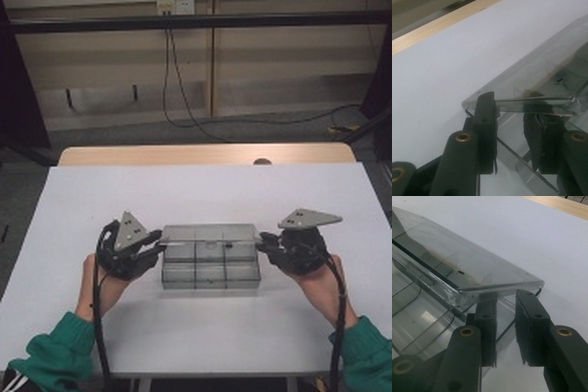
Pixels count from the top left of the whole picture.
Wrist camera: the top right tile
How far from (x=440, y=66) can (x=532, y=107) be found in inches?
9.18

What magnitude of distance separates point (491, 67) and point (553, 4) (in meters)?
0.223

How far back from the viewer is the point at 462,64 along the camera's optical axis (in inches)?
11.30

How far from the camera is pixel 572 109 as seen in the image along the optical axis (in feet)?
0.242

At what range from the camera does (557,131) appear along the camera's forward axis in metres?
0.075

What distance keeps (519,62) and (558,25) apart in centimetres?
12.1

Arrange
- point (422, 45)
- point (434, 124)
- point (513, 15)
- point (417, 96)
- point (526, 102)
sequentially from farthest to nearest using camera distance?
point (513, 15) > point (422, 45) > point (417, 96) > point (434, 124) > point (526, 102)

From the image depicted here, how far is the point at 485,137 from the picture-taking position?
0.078 metres

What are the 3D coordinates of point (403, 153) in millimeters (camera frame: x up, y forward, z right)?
(-58, 199, -91)

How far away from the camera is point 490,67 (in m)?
0.274

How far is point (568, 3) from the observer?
37.4cm

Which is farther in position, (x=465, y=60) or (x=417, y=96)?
(x=465, y=60)

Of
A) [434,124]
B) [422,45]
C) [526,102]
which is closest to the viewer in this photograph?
[526,102]

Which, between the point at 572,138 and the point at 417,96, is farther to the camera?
the point at 417,96

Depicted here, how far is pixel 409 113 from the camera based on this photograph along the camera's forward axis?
0.235 m

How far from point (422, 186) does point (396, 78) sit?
0.846 feet

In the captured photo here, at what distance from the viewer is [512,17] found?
1.199 feet

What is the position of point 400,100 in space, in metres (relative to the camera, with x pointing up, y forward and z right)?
(-0.004, 0.252, -0.120)

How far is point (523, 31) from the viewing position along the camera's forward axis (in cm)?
32.7

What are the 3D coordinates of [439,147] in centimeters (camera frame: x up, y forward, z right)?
(-5.2, 19.8, -5.3)

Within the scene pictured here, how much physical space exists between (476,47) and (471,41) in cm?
2.0

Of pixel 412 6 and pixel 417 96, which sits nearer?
pixel 417 96

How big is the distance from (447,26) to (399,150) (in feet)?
1.024
